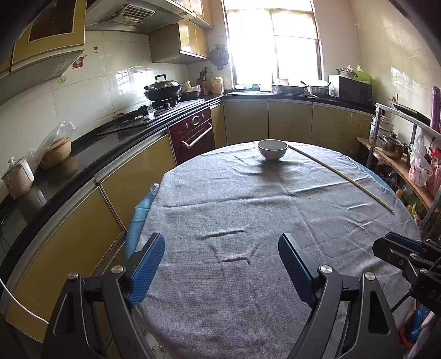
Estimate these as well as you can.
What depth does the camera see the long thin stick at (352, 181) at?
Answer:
44.9 centimetres
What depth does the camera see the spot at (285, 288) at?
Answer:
24.0 centimetres
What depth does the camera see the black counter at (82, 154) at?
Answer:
48.9 centimetres
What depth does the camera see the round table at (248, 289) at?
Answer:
25.1 centimetres
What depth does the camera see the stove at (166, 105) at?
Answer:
90.7 centimetres
